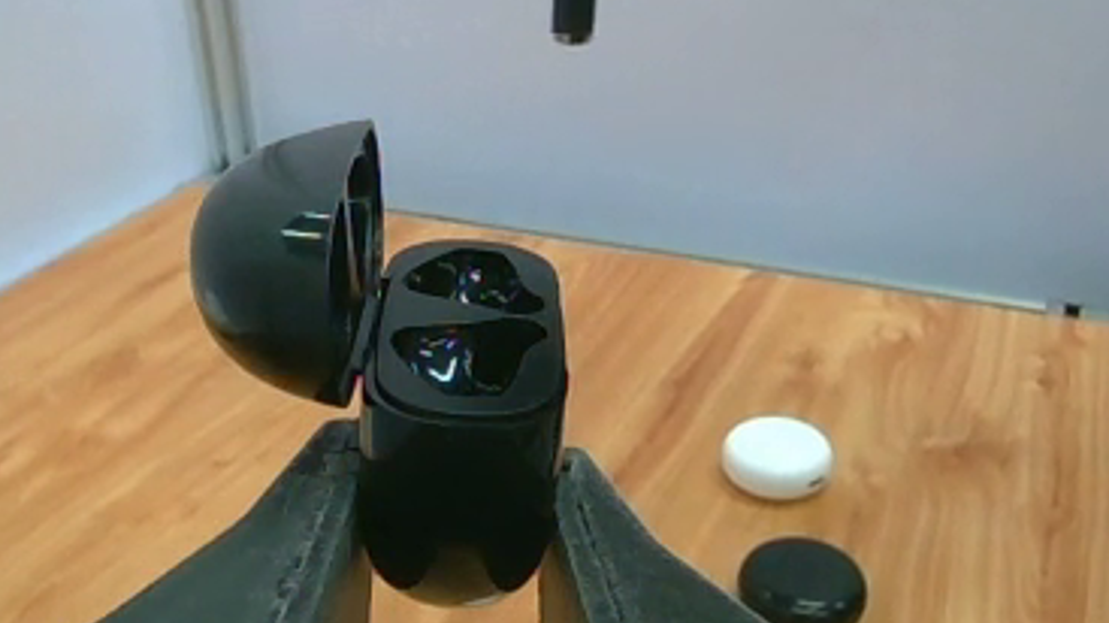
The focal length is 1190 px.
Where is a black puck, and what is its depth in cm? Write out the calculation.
Location: (802, 588)
Edges: (754, 552), (857, 620)
Span in pixels = √((857 - 754)² + (620 - 552)²) = 123 px
Physical span ≈ 4.6 cm
Distance from the camera = focal length × physical span / span in pixels = 1190 × 4.6 / 123 = 44.5 cm
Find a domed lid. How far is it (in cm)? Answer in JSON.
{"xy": [285, 240], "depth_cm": 11.0}
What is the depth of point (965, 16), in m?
0.713
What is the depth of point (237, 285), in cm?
11.0
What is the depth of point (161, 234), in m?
0.853
